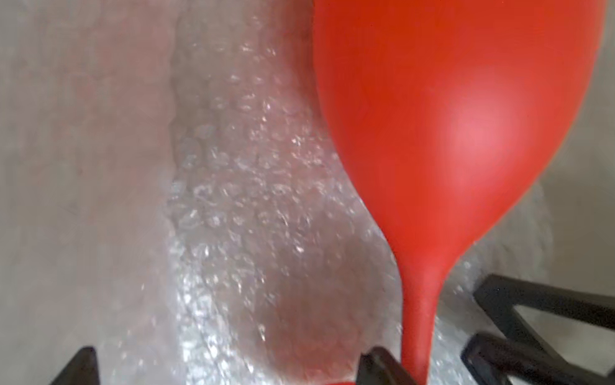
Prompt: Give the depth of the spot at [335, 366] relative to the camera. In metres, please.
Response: Somewhere near 0.180 metres.

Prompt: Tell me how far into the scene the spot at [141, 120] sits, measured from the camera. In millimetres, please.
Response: Close to 127 millimetres.

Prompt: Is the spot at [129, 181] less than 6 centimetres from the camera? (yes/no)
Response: No.

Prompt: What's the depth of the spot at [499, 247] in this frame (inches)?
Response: 9.1 inches.

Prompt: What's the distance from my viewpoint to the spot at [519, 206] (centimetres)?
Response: Depth: 23.9 centimetres.

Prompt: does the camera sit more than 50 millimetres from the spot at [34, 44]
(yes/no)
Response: Yes.

